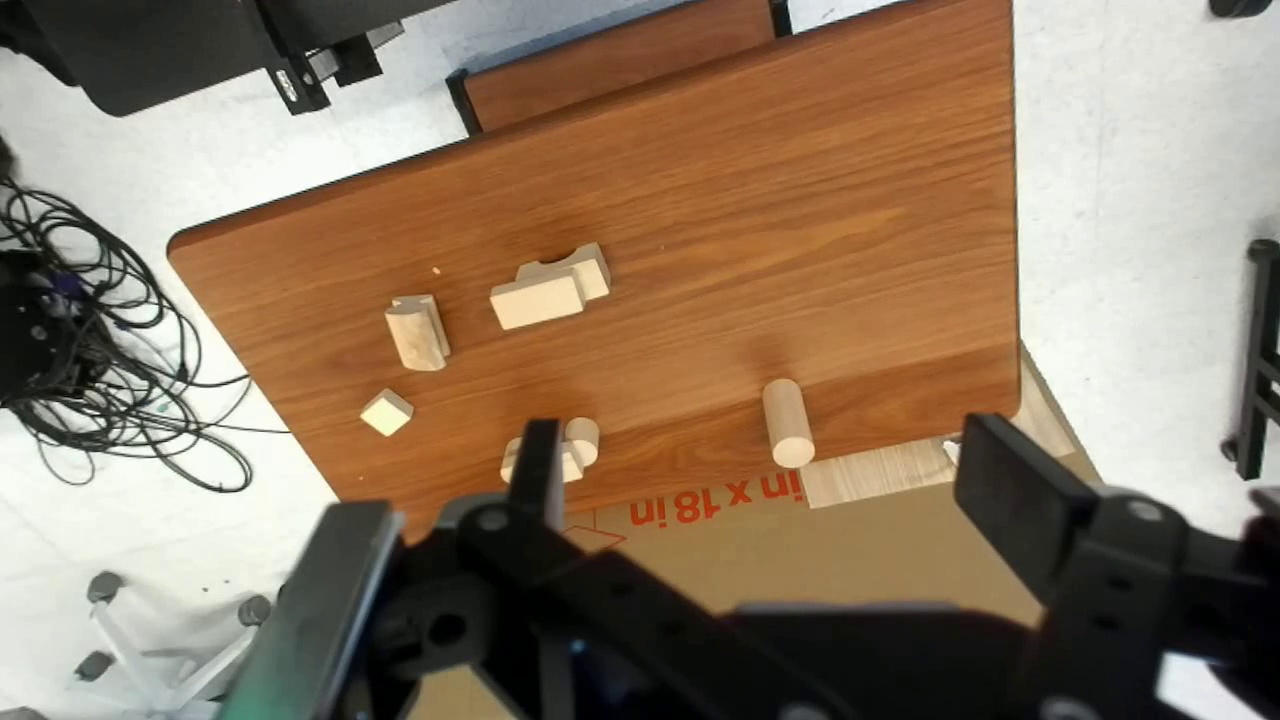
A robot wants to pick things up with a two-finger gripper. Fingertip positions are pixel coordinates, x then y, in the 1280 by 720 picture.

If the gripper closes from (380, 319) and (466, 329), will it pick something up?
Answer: Yes

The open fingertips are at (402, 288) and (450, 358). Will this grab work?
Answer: Yes

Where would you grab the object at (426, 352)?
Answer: [[381, 335], [471, 315]]

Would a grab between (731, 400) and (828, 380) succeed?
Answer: No

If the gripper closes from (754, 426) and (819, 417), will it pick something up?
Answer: Yes

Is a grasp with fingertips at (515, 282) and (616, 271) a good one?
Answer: No

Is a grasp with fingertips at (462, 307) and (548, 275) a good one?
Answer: No

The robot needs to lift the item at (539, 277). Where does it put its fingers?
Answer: [[538, 236], [568, 321]]

